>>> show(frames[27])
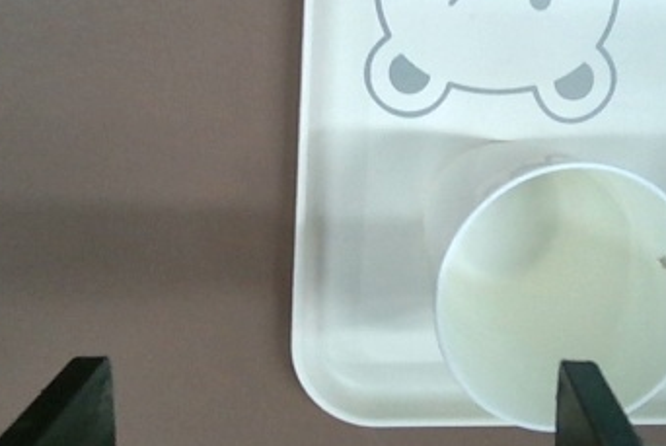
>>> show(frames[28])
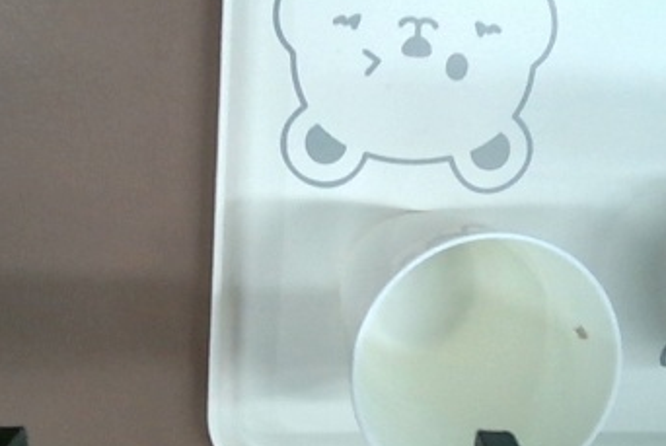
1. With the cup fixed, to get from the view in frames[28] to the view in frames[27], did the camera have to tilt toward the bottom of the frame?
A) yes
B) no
A
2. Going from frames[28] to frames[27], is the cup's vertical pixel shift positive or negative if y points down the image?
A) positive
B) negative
B
